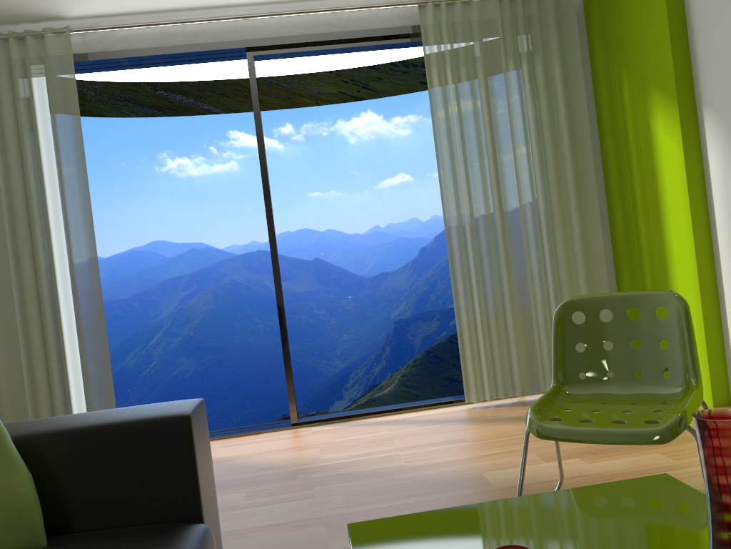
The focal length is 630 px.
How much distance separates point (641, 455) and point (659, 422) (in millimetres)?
1068

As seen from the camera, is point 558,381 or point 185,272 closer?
point 558,381

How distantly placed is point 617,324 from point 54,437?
1.80 metres

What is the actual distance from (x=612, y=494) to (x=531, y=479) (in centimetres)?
118

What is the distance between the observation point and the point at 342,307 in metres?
10.3

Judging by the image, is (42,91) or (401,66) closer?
(42,91)

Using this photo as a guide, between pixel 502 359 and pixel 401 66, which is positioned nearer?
pixel 502 359

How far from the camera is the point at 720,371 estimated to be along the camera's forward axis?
3.35 metres

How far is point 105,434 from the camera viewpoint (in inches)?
65.5

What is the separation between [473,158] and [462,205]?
306mm

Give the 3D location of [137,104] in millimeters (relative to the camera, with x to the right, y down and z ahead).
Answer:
(-3485, -2590, 9672)

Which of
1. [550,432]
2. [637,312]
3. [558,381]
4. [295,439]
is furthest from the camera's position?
[637,312]

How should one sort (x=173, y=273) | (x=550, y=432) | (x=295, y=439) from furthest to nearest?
(x=173, y=273)
(x=295, y=439)
(x=550, y=432)

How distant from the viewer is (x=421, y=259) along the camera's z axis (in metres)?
10.2

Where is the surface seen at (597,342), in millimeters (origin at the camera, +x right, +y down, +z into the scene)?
(822, 239, 2240)

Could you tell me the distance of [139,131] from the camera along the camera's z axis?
967 cm

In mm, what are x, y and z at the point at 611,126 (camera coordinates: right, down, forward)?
(1573, -943, 4049)

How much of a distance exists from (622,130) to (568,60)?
584 millimetres

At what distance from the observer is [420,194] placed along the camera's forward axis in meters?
10.2

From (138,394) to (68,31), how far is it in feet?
22.2

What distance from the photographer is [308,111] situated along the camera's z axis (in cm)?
1023

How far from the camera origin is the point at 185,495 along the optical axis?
1.68m

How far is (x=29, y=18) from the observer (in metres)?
3.70
